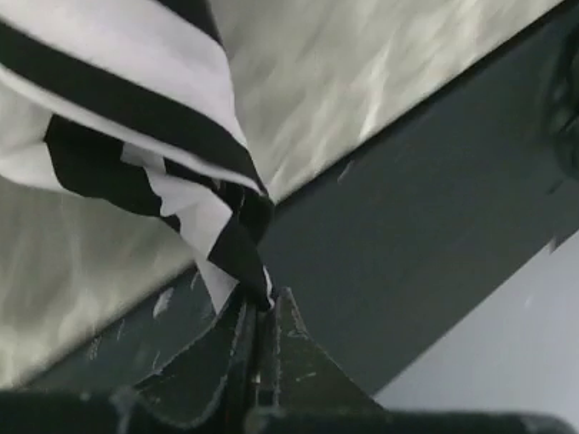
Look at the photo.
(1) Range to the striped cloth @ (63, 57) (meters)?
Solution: 0.12m
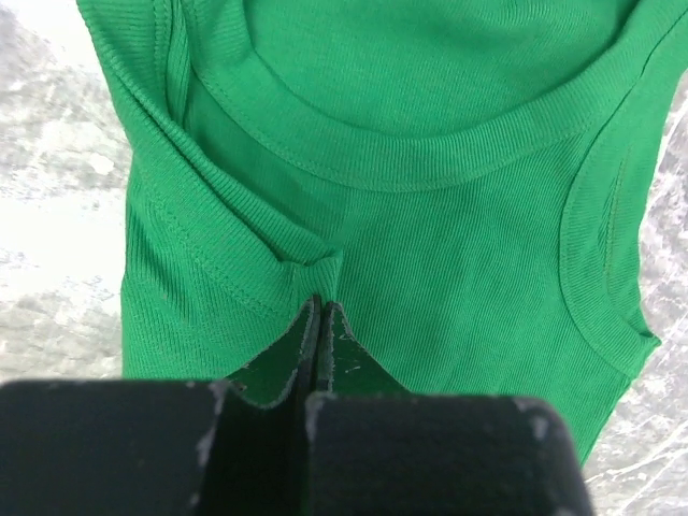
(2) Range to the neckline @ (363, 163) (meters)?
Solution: 0.18m
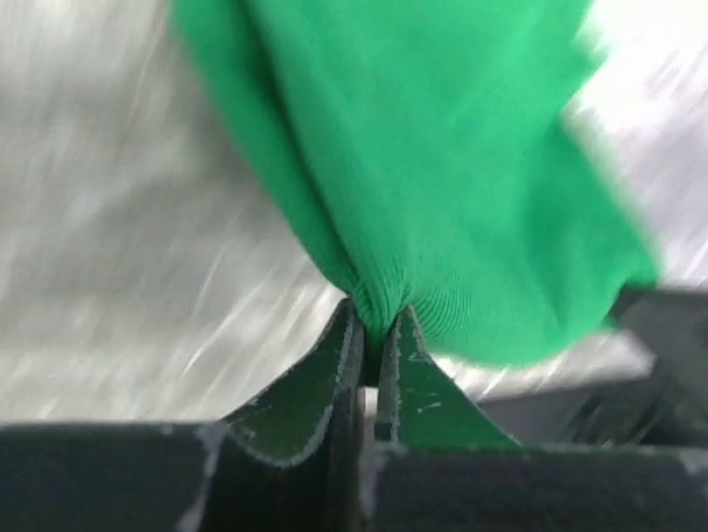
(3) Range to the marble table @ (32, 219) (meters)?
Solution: 0.21m
